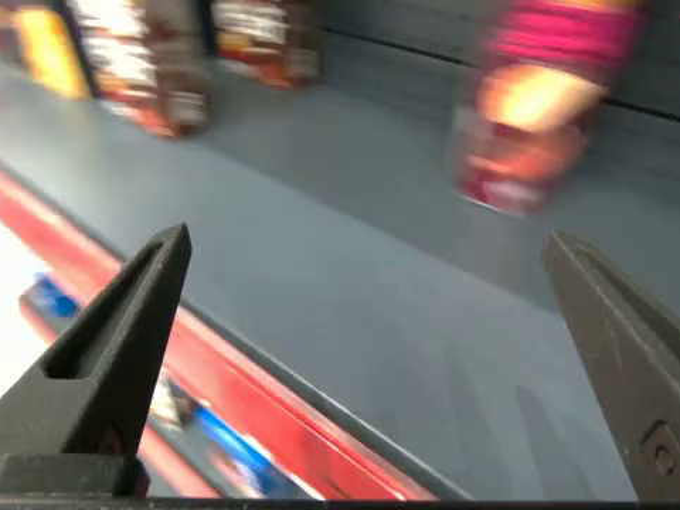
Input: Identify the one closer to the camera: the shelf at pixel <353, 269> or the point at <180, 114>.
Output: shelf at pixel <353, 269>
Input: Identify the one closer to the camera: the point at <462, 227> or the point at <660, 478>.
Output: point at <660, 478>
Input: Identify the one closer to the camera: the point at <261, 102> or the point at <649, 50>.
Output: point at <649, 50>
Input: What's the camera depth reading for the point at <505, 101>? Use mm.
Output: 276
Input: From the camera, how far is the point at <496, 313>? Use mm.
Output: 256
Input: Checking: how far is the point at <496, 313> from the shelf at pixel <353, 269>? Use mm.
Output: 86
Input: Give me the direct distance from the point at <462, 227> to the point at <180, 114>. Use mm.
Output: 259
